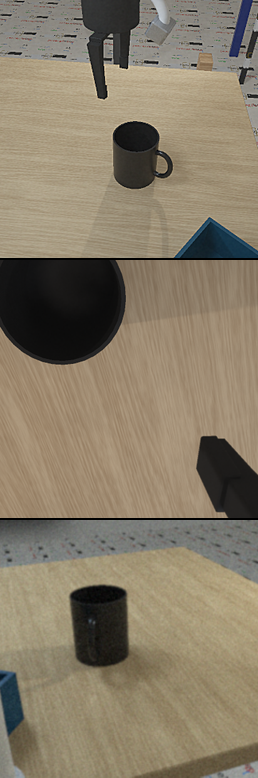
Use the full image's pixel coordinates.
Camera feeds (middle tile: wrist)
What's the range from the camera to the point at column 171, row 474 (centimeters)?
About 40 cm
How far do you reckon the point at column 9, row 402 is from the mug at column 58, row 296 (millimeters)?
About 129 mm
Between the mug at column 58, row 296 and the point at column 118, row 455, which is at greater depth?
The point at column 118, row 455
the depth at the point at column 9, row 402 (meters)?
About 0.34 m
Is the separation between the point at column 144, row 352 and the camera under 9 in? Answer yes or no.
No
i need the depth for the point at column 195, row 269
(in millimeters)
About 308 mm
